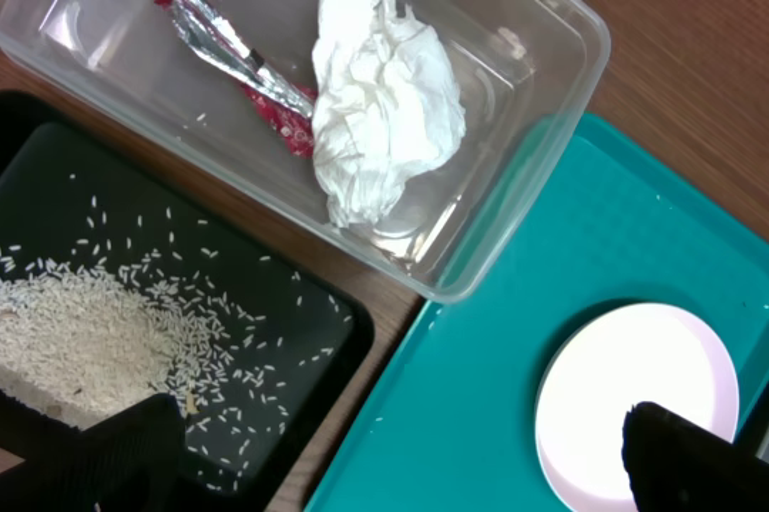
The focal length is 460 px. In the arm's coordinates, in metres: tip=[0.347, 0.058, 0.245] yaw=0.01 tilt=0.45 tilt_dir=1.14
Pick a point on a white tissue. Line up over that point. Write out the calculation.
White tissue: at (390, 113)
Where the gripper would land: (335, 287)
Gap right in the picture ~ 0.031 m
Gap up in the picture ~ 0.117 m
Picture right, in the arm's axes = (cos(yaw), sin(yaw)) = (cos(0.01), sin(0.01)) = (1.000, 0.010)
Picture up, in the arm's axes = (-sin(yaw), cos(yaw)) = (-0.010, 1.000)
Move = gap right * picture right + gap up * picture up = 0.031 * (1.000, 0.010) + 0.117 * (-0.010, 1.000) = (0.030, 0.117) m
Target = tip + move = (0.347, 0.058) + (0.030, 0.117) = (0.377, 0.175) m
Distance to move = sqrt(0.030**2 + 0.117**2) = 0.121 m
Lined up before moving (within 0.02 m)? 0.121 >= 0.02, so no
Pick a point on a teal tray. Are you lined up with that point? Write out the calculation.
Teal tray: at (624, 241)
Where the gripper would land: (335, 287)
Gap right in the picture ~ 0.238 m
Gap up in the picture ~ 0.037 m
Picture right, in the arm's axes = (cos(yaw), sin(yaw)) = (cos(0.01), sin(0.01)) = (1.000, 0.010)
Picture up, in the arm's axes = (-sin(yaw), cos(yaw)) = (-0.010, 1.000)
Move = gap right * picture right + gap up * picture up = 0.238 * (1.000, 0.010) + 0.037 * (-0.010, 1.000) = (0.238, 0.039) m
Target = tip + move = (0.347, 0.058) + (0.238, 0.039) = (0.585, 0.097) m
Distance to move = sqrt(0.238**2 + 0.039**2) = 0.241 m
Lined up (within 0.02 m)? 0.241 >= 0.02, so no
